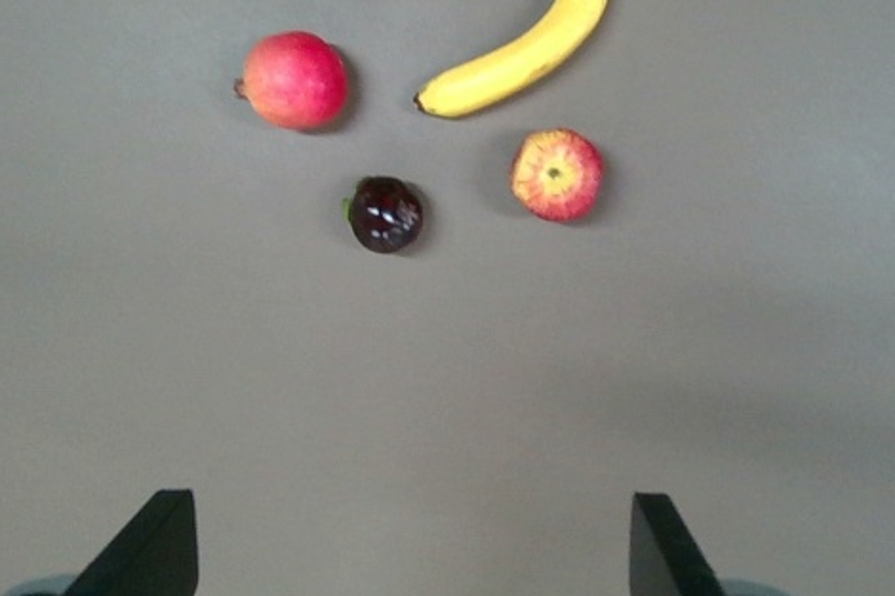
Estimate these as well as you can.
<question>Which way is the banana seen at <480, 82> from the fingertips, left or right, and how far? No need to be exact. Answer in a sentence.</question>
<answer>With respect to the gripper tips, the lateral displacement of the banana seen at <480, 82> is 3 cm right.</answer>
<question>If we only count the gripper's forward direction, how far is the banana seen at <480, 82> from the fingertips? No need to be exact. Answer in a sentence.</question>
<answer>The axial distance from the jaws to the banana seen at <480, 82> is 42 cm.</answer>
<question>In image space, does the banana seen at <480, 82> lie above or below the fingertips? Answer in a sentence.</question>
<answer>In the picture, the banana seen at <480, 82> is above the fingertips.</answer>
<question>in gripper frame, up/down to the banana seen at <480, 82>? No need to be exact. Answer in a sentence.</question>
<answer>The TCP, moving up or down in the tool frame to center on the banana seen at <480, 82>, needs to go 16 cm up.</answer>
